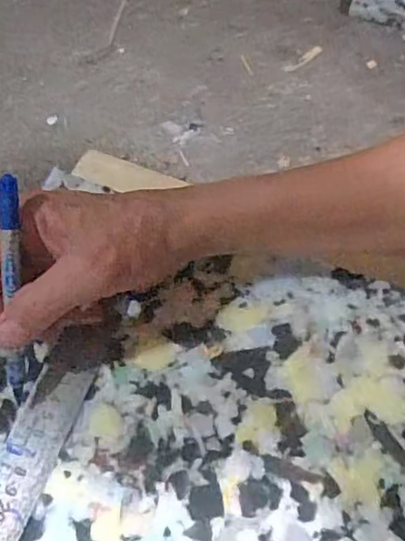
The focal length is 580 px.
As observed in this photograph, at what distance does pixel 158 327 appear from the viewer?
0.351 meters

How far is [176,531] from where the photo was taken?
0.305 metres

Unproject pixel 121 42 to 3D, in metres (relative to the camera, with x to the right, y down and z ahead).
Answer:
(-0.086, -0.243, 0.585)

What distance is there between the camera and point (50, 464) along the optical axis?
317 millimetres

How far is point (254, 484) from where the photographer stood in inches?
12.37

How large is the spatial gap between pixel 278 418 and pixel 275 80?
0.357 metres

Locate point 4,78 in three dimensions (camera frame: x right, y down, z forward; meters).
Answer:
(-0.205, -0.197, 0.563)

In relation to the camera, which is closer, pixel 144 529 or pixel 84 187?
pixel 144 529

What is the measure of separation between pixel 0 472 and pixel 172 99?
36.8 centimetres

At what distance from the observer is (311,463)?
319 millimetres

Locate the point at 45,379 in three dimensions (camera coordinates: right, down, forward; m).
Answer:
(-0.090, 0.061, 0.335)

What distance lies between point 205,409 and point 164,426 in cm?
2.4

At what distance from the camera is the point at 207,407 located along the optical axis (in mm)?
331

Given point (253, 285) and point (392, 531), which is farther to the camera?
point (253, 285)

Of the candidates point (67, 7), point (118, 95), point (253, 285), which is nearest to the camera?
point (253, 285)

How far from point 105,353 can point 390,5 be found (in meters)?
0.469

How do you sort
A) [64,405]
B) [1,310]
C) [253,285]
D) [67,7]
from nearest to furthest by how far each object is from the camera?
[1,310] → [64,405] → [253,285] → [67,7]

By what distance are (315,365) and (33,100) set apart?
38.4 centimetres

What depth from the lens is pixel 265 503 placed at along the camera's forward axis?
0.310m

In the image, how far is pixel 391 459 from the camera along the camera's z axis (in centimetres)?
32.0

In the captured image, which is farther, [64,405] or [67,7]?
[67,7]

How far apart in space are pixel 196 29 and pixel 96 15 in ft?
0.379

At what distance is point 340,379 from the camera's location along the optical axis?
0.337m
